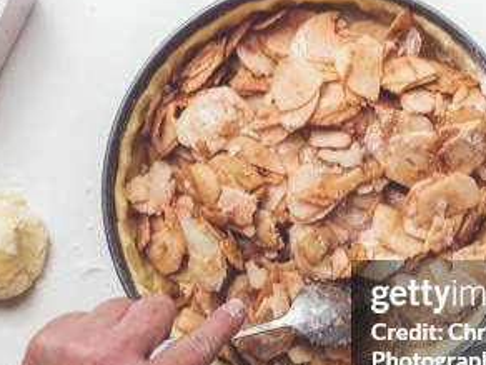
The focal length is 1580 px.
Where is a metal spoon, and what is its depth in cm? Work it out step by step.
Position in the image: (315, 315)
Edges: (235, 335), (350, 309)
Size in the image = √((350 − 235)² + (335 − 309)²) = 118 px
True size ≈ 7.1 cm
Distance = focal length × true size ÷ size in the image = 1580 × 7.1 ÷ 118 = 95.1 cm
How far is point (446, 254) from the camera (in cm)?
94.7
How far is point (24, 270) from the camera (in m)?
1.022
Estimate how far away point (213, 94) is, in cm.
96.4
